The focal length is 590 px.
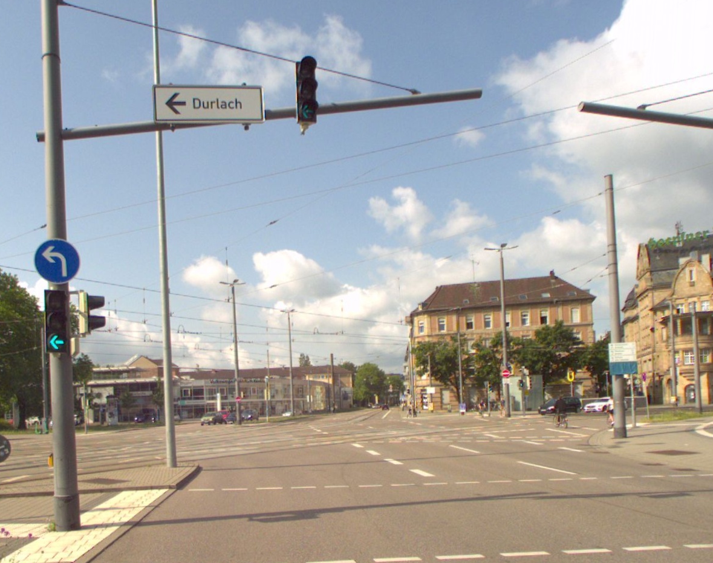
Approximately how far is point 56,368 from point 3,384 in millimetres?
8655

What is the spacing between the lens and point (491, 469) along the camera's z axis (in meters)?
14.9

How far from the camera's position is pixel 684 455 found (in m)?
17.8

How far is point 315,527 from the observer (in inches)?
287

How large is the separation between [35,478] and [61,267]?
8318mm

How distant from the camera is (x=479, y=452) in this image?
19876 millimetres

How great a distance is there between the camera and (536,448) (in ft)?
69.2

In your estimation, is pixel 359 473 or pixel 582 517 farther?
pixel 359 473

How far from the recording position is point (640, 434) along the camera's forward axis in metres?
26.5

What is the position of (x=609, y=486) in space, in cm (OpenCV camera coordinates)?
(475, 390, 1186)

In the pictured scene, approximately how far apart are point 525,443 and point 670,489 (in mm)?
12327

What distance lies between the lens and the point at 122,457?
19000mm

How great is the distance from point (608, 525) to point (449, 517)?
6.19 ft

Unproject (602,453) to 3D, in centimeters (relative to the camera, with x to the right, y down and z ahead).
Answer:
(740, 531, 1927)

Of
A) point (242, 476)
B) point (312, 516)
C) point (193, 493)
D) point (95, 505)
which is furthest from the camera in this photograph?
point (242, 476)

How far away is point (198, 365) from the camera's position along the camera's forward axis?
56.0 meters

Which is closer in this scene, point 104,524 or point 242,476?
point 104,524

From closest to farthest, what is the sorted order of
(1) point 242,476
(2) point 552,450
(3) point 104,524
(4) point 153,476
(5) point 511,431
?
1. (3) point 104,524
2. (4) point 153,476
3. (1) point 242,476
4. (2) point 552,450
5. (5) point 511,431

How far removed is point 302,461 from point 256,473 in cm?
327

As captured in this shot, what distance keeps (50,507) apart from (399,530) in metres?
5.91

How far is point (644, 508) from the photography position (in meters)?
9.22

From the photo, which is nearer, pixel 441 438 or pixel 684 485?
pixel 684 485

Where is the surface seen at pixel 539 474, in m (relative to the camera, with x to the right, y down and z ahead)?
(4.10, 4.36, 13.91)
